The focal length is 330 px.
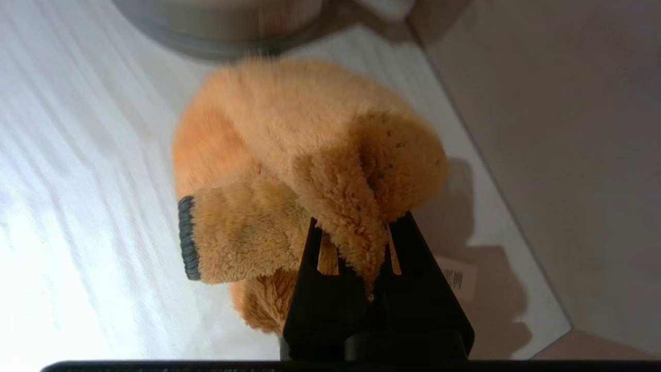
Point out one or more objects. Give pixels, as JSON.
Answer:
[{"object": "cloth", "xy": [304, 171]}]

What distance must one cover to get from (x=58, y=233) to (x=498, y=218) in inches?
9.29

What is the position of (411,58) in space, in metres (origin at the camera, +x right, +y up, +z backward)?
(0.047, 0.076, -0.198)

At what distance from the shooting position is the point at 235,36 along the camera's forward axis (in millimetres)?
166

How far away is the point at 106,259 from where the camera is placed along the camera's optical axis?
162mm

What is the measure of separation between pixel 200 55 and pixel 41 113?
3.28 inches

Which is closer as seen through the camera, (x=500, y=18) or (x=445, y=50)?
(x=500, y=18)

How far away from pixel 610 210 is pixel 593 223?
1.3cm

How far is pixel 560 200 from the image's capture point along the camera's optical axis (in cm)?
16.1

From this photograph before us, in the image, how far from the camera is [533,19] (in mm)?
127

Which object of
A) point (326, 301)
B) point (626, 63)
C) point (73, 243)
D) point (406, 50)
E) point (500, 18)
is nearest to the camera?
point (326, 301)

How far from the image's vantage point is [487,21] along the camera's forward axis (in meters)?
0.146

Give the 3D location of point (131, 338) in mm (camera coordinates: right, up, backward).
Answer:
(-97, -73, -160)

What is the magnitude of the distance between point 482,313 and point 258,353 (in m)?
0.127

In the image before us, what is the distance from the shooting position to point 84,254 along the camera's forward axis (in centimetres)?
16.1

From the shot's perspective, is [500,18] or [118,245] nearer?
[500,18]

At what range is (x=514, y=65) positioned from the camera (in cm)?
14.6

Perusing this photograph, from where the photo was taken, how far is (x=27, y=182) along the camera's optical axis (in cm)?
16.1
